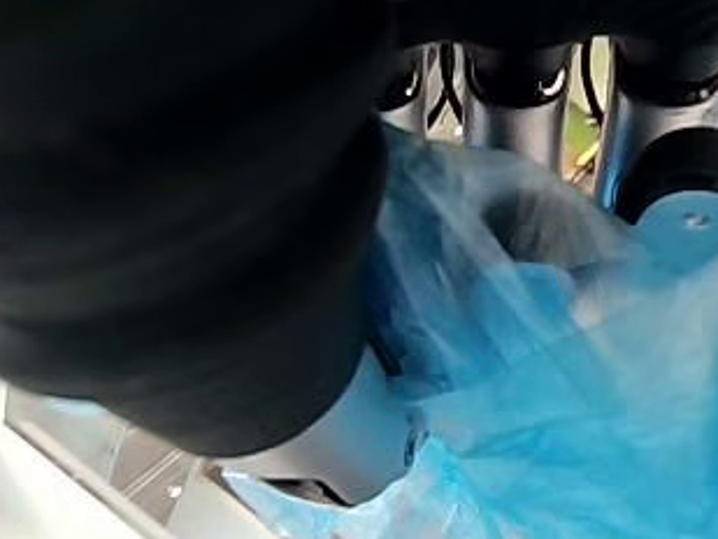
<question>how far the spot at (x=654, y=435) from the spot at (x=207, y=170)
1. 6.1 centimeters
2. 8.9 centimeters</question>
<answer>2.</answer>
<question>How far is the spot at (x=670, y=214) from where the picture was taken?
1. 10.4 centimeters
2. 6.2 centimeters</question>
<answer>1.</answer>
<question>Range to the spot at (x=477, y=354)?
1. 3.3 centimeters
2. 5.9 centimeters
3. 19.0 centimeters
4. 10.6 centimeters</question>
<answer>4.</answer>
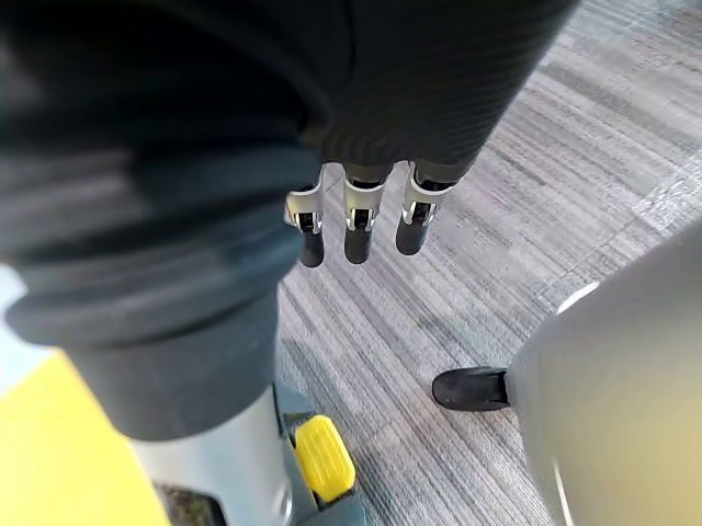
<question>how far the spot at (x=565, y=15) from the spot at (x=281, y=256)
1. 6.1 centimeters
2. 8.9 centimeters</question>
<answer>1.</answer>
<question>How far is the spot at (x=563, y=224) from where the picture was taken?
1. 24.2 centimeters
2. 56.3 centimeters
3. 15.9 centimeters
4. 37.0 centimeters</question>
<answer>2.</answer>
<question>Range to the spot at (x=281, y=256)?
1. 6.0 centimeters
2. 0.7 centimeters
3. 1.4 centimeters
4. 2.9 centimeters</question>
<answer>1.</answer>
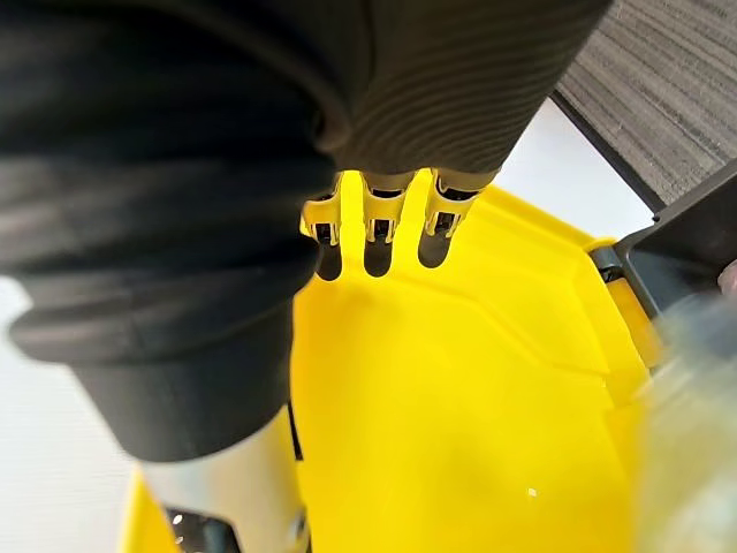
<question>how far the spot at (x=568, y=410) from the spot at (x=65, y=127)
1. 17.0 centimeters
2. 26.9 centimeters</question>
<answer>2.</answer>
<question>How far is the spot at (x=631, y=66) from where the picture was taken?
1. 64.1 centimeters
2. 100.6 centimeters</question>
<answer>1.</answer>
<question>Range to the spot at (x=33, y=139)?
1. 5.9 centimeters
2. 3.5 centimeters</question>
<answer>2.</answer>
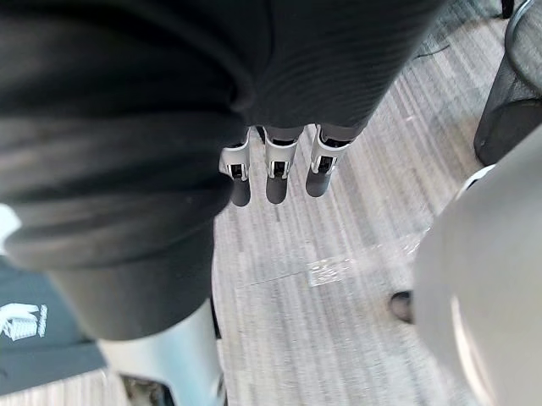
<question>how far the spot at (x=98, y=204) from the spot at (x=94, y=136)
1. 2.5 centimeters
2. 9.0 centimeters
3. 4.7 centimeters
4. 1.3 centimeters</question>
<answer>4.</answer>
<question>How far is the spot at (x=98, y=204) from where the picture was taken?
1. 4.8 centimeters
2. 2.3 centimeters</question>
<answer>1.</answer>
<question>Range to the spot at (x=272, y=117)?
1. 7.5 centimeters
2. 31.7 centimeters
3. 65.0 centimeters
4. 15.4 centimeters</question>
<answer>1.</answer>
